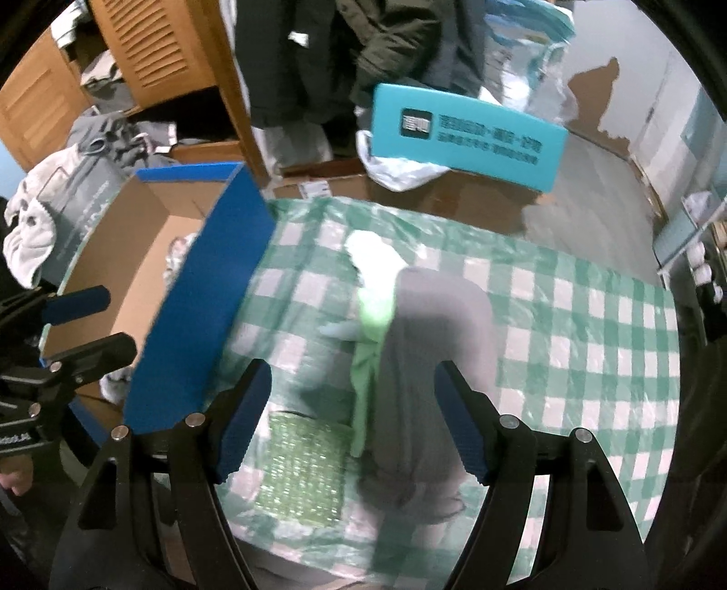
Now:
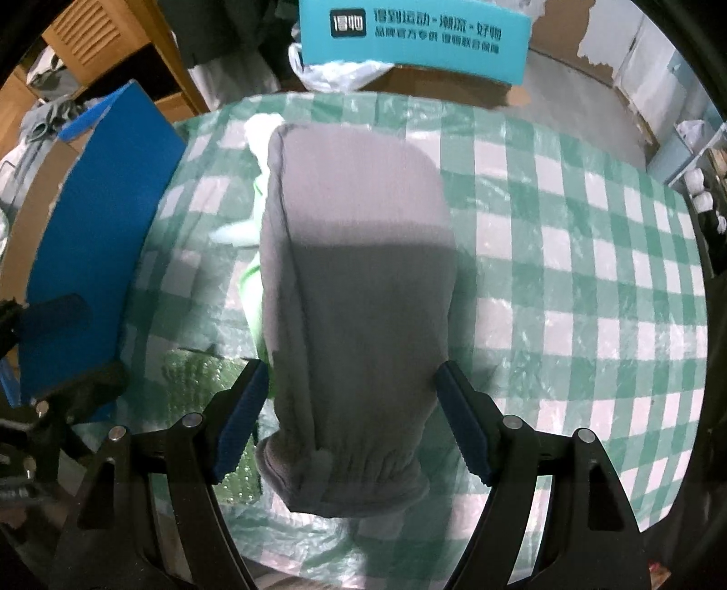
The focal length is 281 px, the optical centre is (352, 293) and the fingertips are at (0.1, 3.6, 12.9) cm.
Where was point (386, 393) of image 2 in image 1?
[452, 447]
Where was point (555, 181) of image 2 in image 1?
[566, 299]
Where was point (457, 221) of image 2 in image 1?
[494, 333]
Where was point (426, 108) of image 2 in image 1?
[481, 237]
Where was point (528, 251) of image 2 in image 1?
[539, 355]
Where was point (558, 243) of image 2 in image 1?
[561, 348]
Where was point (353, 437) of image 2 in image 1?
[435, 476]
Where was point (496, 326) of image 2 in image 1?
[511, 407]
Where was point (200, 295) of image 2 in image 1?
[304, 372]
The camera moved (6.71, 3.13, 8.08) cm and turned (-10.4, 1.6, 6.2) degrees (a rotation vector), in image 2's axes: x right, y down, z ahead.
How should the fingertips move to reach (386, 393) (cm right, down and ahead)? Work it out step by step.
In image 1: (452, 447)
Lens distortion: too large to triangulate
Depth ≈ 11.4 cm
Right of the camera ≈ 1.5 cm
Down from the camera ≈ 4.3 cm
From the fingertips = (right, down, depth) − fingertips = (1.5, 4.3, 11.4) − (0.1, 3.6, 12.9) = (1.4, 0.7, -1.5) cm
Between the fingers? yes
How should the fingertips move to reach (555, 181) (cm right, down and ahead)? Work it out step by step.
In image 1: (566, 299)
Lens distortion: too large to triangulate
Depth ≈ 18.7 cm
Right of the camera ≈ 18.2 cm
Down from the camera ≈ -10.0 cm
From the fingertips = (right, down, depth) − fingertips = (18.2, -10.0, 18.7) − (0.1, 3.6, 12.9) = (18.1, -13.6, 5.8) cm
Between the fingers? no
